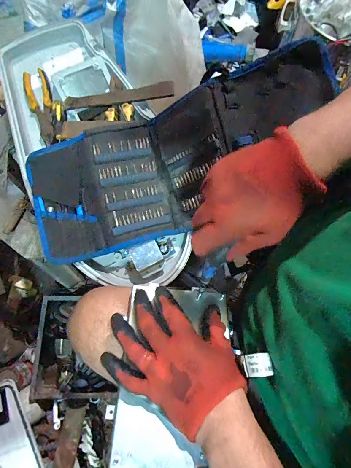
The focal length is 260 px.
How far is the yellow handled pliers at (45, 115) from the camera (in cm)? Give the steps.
Opposite edges: (26, 72), (56, 142)
Actual size across the line of sight ≈ 16.2 cm
Size in pixels = sqrt((56 - 26)^2 + (142 - 72)^2) = 76 px
Distance from the camera = focal length * actual size / size in pixels = 260 * 16.2 / 76 = 55.4 cm
